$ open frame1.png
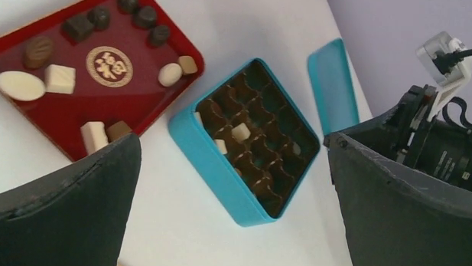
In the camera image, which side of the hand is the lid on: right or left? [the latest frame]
right
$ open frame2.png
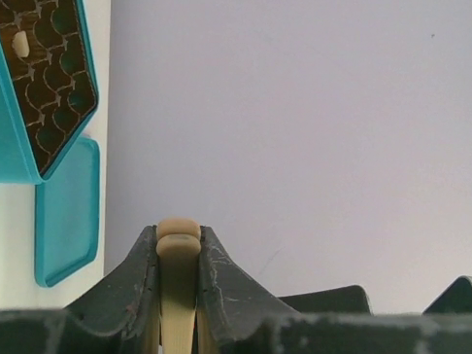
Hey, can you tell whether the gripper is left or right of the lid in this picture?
right
